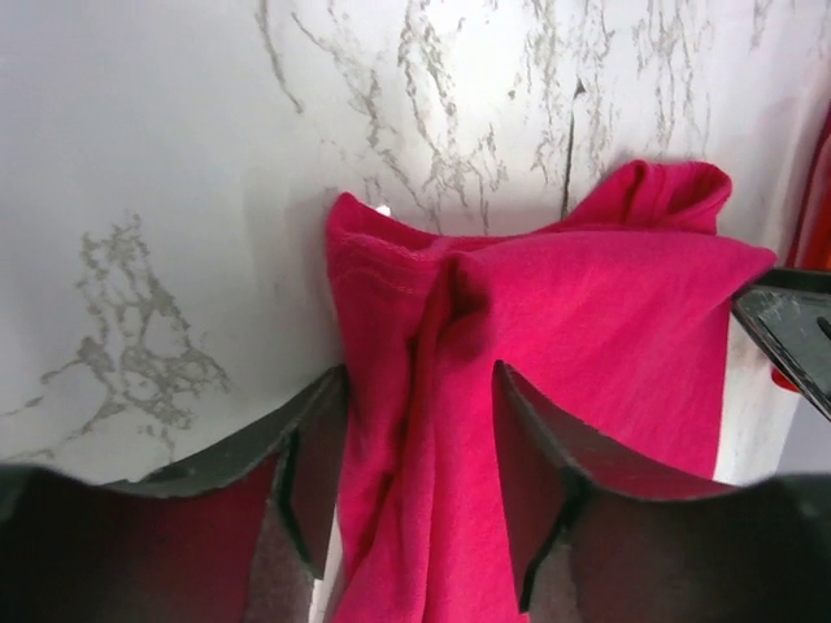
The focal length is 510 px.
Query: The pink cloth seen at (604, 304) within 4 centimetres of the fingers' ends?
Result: no
